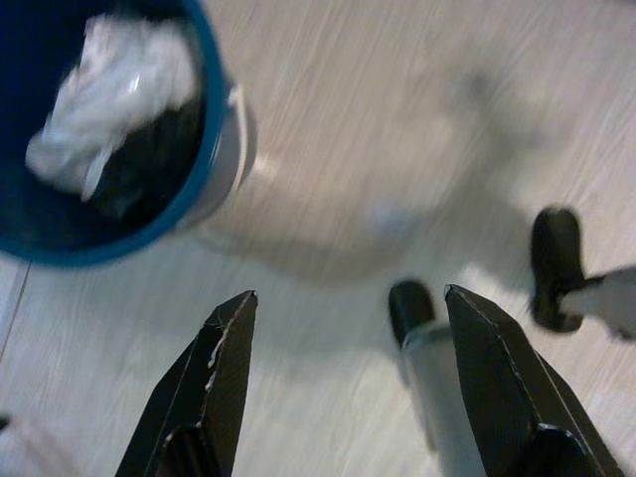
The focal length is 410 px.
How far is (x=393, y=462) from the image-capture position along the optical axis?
0.689 m

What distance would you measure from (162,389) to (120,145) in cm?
44.5

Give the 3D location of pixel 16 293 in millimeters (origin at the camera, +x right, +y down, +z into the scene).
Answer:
(-545, 103, 714)

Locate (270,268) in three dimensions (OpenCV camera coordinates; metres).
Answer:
(-0.082, 0.053, 0.661)

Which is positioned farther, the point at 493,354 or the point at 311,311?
the point at 311,311

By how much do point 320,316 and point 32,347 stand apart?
54.3 cm

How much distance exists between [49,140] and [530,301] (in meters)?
0.694

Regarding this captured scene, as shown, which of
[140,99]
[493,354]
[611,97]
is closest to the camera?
[493,354]

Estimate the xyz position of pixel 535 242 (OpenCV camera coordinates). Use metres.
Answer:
(0.335, 0.010, 0.623)

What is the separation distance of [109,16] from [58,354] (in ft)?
1.969

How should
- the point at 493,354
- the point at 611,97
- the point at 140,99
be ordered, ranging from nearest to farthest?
the point at 493,354
the point at 140,99
the point at 611,97

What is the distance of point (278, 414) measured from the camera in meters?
0.690

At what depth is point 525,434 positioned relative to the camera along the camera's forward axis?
2.71 inches

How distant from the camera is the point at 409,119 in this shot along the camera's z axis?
625 millimetres

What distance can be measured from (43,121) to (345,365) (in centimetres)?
55.4

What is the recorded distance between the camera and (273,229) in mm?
650

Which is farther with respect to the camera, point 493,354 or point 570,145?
point 570,145

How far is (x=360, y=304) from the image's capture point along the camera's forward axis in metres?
0.658

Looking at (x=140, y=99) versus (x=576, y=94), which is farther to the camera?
(x=576, y=94)

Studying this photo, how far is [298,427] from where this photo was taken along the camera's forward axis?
693 millimetres

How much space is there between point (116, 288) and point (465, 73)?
2.205 ft

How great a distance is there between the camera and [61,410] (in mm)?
754

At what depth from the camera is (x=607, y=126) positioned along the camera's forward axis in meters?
0.601
